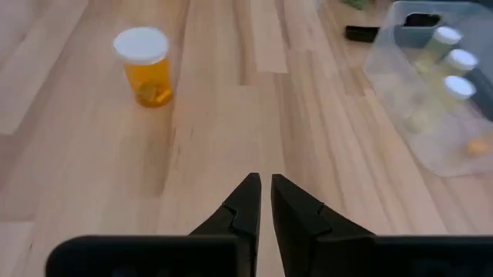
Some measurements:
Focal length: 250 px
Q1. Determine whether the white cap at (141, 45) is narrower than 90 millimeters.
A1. Yes.

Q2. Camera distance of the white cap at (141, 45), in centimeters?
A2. About 21.5 centimeters.

